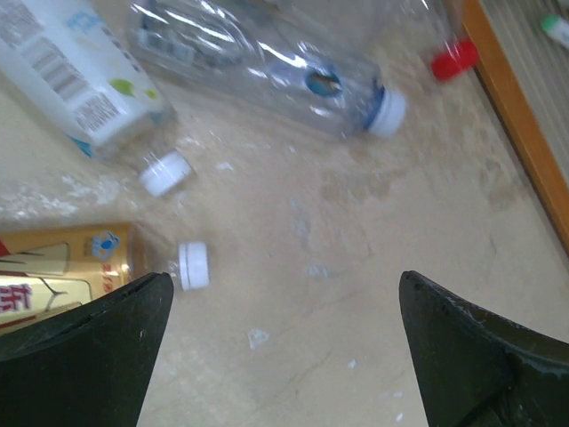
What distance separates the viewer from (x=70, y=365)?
0.085 metres

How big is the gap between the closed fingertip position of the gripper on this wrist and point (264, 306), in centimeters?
15.8

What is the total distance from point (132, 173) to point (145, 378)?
178 millimetres

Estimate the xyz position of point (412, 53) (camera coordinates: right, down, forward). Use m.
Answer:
(0.102, -0.127, 0.300)

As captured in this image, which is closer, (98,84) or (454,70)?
(98,84)

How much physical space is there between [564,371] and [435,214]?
0.908 ft

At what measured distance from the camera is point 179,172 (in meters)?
0.236

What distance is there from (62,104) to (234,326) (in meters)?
0.187

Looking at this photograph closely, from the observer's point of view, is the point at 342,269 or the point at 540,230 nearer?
the point at 342,269

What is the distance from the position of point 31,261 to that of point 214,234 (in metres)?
0.114

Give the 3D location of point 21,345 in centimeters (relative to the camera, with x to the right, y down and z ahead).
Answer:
(-5.3, 2.7, 8.0)

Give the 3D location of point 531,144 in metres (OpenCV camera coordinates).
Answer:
(0.203, -0.057, 0.303)

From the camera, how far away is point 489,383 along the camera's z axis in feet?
0.250

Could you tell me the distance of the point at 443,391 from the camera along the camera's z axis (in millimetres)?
101

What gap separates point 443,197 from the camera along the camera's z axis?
1.041 feet

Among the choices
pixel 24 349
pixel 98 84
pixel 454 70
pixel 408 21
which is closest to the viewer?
pixel 24 349

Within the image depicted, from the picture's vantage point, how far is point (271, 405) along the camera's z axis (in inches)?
12.09

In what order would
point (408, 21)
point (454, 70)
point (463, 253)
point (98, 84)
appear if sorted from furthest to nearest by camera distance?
point (463, 253) → point (408, 21) → point (454, 70) → point (98, 84)

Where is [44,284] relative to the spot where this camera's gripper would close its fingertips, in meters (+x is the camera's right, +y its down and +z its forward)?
(-0.127, 0.012, 0.058)

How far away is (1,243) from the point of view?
0.214 meters

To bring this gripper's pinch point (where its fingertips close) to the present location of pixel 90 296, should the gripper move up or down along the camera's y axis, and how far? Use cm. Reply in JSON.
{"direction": "down", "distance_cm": 2.0}

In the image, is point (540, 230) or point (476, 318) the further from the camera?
point (540, 230)

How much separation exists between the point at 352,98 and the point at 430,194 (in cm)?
11.3

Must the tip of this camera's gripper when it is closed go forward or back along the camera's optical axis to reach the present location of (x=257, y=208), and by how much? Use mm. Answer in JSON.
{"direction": "forward", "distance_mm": 141}

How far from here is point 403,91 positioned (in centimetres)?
30.1

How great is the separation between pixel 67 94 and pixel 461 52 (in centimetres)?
24.8

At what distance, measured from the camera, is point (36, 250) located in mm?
211
